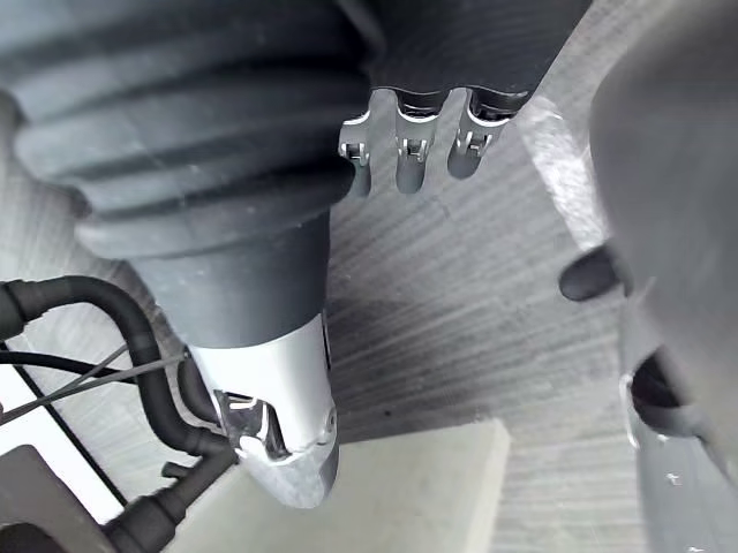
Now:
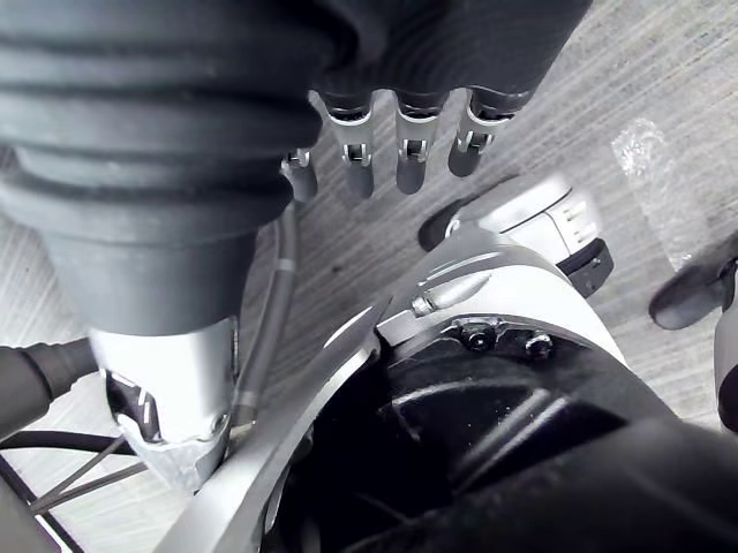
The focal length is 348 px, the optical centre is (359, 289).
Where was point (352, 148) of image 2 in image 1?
on the gripper
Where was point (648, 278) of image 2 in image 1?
[554, 251]
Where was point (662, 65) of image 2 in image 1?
hidden
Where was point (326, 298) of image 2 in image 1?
hidden
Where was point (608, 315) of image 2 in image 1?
[522, 285]
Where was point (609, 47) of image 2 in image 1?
hidden
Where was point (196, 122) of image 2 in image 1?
on the gripper
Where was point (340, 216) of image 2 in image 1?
hidden
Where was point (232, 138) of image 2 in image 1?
on the gripper
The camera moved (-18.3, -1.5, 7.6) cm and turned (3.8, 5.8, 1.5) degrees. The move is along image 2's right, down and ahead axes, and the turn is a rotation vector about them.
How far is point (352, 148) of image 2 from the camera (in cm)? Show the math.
Same point in image 1: it moves with the camera, so can't triangulate
Depth ≈ 14.1 cm
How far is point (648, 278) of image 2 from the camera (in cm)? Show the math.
Same point in image 1: (554, 251)
Lens distortion: small
Corrected for the turn = (554, 251) rotated by (-3.8, -5.8, -1.5) degrees = (508, 271)
Parallax in x = 508 − 648 = -140 px
Pixels from centre = 508 − 359 = 149 px
Depth = (focal length × move right − pixels from centre × move ahead) / parallax = (348 × (-18.3) − 149 × 7.6) / (-140) = (-6368.4 − 1132.4) / (-140) = -7500.8 / (-140) = 53.6 cm
